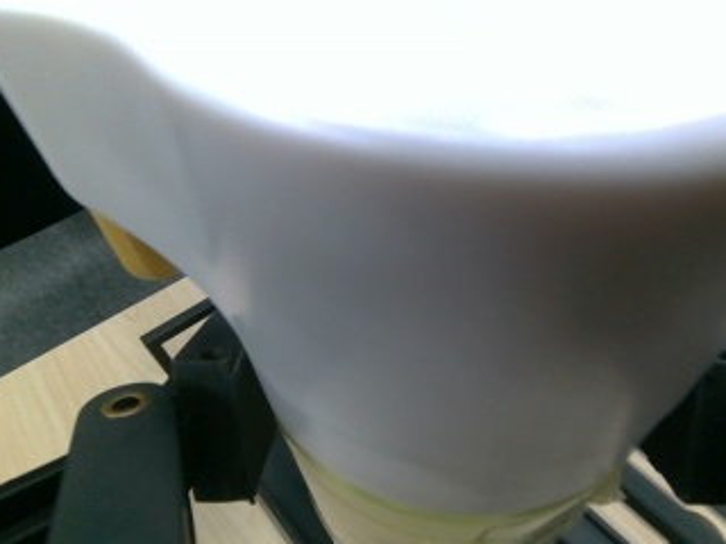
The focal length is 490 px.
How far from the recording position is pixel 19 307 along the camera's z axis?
4.778ft

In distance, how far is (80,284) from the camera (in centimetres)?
150.9

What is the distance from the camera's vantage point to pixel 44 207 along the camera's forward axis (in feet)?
4.721

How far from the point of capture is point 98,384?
1.622ft

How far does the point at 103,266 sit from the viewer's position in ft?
5.098

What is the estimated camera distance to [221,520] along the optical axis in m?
0.415

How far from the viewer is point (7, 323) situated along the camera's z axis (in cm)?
141.6

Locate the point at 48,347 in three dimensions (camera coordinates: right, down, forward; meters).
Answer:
(-0.826, 0.201, 1.359)

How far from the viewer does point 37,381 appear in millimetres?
494

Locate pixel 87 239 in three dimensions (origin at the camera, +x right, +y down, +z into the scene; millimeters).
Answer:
(-874, -105, 1634)

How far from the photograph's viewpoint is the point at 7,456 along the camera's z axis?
444 mm

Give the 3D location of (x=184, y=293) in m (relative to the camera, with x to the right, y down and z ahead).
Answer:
(-0.201, 0.025, 0.577)
